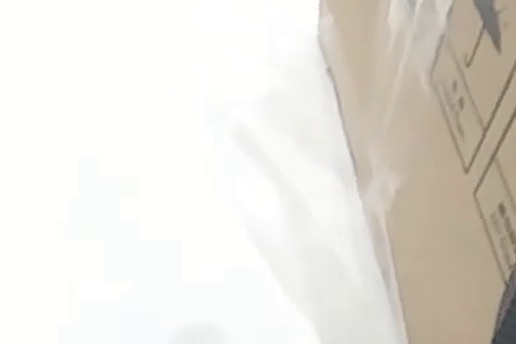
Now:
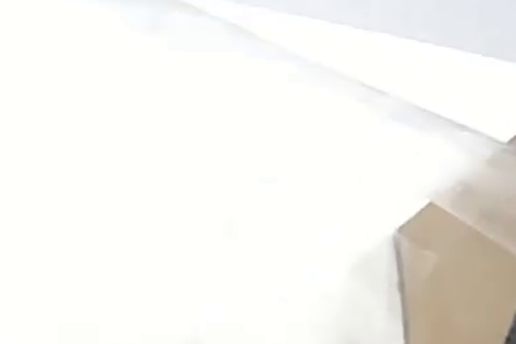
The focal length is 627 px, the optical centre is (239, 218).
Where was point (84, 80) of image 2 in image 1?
[18, 47]
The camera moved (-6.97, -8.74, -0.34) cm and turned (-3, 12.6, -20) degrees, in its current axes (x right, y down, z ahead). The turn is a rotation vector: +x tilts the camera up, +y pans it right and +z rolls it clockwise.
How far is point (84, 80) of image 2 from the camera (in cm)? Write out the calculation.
In image 1: (18, 47)
Lens distortion: small
Corrected for the turn = (18, 47) rotated by (3, -12.6, 20) degrees = (-65, -107)
Disparity in y = -107 - 80 = -187 px
Pixels from centre = -107 - 218 = -325 px
Depth = (focal length · move down - pixels from centre · move ahead) / disparity = (627 · (-8.74) - (-325) · (-0.34)) / (-187) = (-5479.98 - 110.5) / (-187) = -5590.48 / (-187) = 29.9 cm
